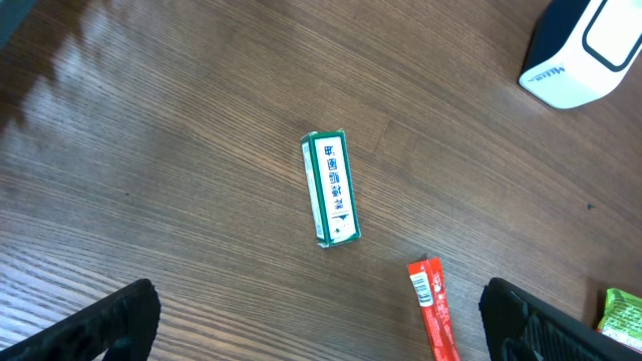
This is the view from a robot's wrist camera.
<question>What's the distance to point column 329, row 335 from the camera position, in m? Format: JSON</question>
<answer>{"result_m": 0.296}</answer>
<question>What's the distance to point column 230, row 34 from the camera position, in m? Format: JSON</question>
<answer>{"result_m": 0.276}</answer>
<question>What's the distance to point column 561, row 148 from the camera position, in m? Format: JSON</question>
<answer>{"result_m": 0.405}</answer>
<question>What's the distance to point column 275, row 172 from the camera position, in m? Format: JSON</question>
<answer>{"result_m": 0.284}</answer>
